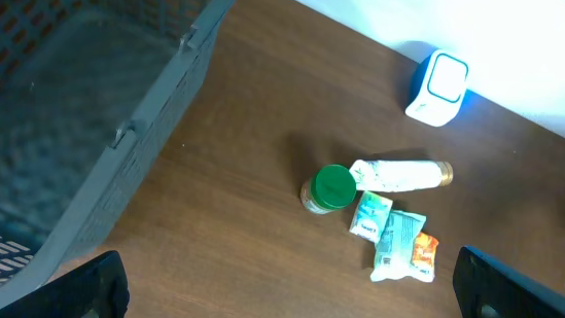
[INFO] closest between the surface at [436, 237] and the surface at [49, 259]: the surface at [49, 259]
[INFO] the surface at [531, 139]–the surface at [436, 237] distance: 0.37 metres
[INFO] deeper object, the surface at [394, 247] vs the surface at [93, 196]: the surface at [394, 247]
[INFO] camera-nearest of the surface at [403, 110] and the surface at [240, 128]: the surface at [240, 128]
